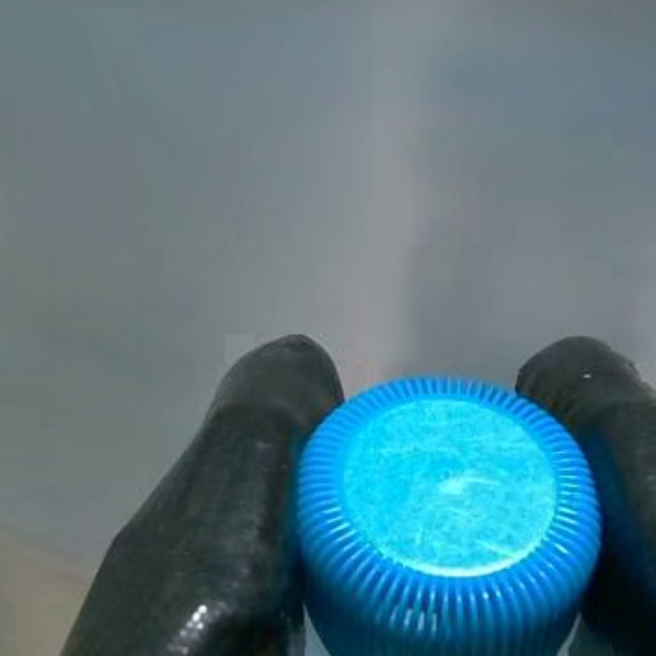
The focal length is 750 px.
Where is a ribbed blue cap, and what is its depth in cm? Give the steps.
Location: (450, 519)
Endpoints: (301, 543), (599, 543)
Span in pixels = 599 − 301 = 298 px
True span ≈ 2.7 cm
Depth = focal length × true span / span in pixels = 750 × 2.7 / 298 = 6.8 cm
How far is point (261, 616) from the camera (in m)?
0.058
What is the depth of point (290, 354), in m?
0.088
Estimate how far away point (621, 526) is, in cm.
6.7
